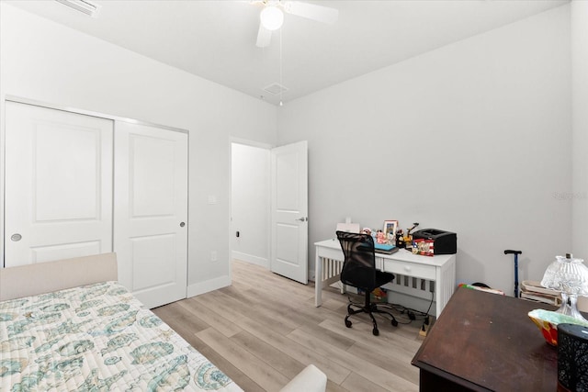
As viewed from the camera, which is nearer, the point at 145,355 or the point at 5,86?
the point at 145,355

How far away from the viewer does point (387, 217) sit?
10.1 ft

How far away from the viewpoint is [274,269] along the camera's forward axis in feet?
13.6

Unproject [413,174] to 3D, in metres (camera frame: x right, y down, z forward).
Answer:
(1.35, -0.24, 2.87)

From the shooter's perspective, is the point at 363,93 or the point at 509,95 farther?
the point at 363,93

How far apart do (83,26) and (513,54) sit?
394 centimetres

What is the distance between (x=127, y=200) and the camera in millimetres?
2766

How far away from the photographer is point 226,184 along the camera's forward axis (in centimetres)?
362

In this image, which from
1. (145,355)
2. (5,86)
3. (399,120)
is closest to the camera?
(145,355)

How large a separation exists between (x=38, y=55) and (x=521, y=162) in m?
4.37

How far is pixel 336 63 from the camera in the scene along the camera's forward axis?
301cm

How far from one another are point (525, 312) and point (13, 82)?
12.4ft

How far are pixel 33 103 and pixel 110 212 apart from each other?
3.71 ft

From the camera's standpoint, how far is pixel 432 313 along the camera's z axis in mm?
2736

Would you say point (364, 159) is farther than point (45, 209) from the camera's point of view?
Yes

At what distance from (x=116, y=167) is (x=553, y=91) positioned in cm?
411

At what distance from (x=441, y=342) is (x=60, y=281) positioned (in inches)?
103

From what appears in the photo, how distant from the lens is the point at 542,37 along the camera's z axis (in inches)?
85.7

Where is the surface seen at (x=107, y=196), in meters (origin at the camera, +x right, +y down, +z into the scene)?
(-1.92, 0.01, 2.64)

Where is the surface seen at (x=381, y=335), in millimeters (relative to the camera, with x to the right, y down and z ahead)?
(800, 1273, 2332)

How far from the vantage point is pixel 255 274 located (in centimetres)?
416

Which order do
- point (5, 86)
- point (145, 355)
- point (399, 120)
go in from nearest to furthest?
1. point (145, 355)
2. point (5, 86)
3. point (399, 120)

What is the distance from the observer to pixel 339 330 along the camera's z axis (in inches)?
95.3
